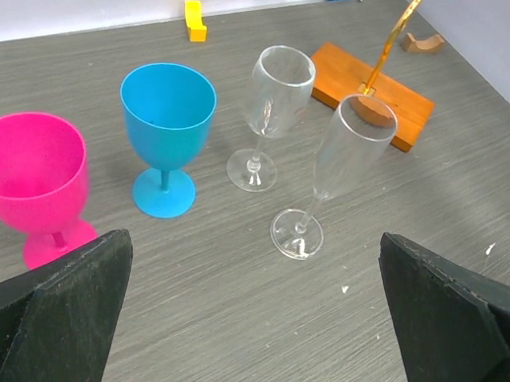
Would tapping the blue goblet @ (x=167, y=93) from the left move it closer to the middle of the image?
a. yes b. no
a
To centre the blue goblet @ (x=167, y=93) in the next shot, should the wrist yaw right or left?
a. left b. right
a
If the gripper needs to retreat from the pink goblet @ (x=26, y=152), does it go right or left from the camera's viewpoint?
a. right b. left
a
